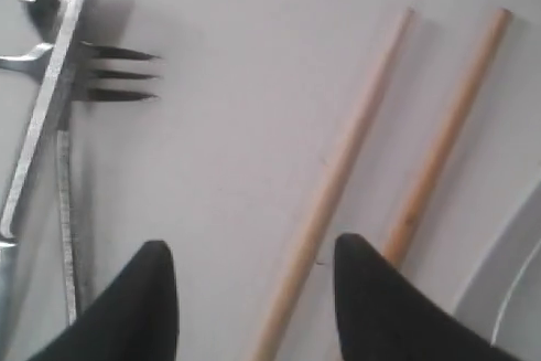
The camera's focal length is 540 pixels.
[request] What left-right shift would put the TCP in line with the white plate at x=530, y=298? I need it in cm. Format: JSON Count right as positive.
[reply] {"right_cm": 11.8}
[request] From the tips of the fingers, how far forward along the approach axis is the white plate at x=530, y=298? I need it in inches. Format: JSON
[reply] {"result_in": 3.4}
